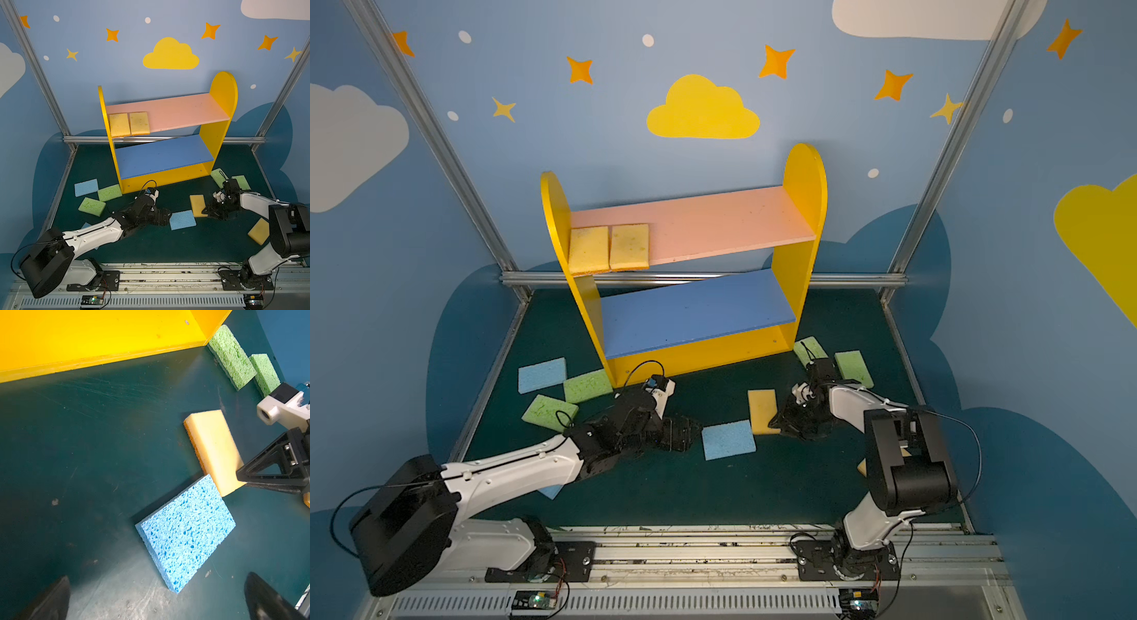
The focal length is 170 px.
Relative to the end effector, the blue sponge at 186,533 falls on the right.
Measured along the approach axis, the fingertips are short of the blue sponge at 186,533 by 8.8 centimeters.
